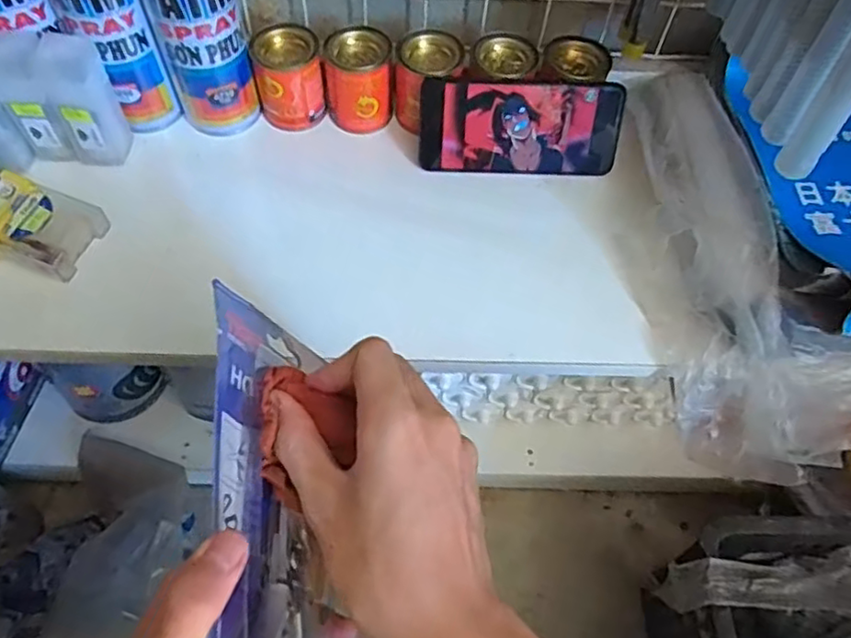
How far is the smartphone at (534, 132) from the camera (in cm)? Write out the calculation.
Opposite edges: (419, 126), (620, 131)
Real size across the view ≈ 16.5 cm
Size in pixels = √((620 − 419)² + (131 − 126)²) = 201 px
Focal length ≈ 640 px
Distance from the camera = focal length × real size ÷ size in pixels = 640 × 16.5 ÷ 201 = 52.5 cm
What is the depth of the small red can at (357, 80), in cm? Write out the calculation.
Opposite edges: (357, 26), (357, 134)
Real size across the view ≈ 9.2 cm
Size in pixels = 134 − 26 = 108 px
Distance from the camera = focal length × real size ÷ size in pixels = 640 × 9.2 ÷ 108 = 54.5 cm
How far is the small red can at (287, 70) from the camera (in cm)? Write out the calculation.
Opposite edges: (281, 23), (293, 131)
Real size across the view ≈ 9.2 cm
Size in pixels = √((293 − 281)² + (131 − 23)²) = 109 px
Distance from the camera = focal length × real size ÷ size in pixels = 640 × 9.2 ÷ 109 = 54.0 cm
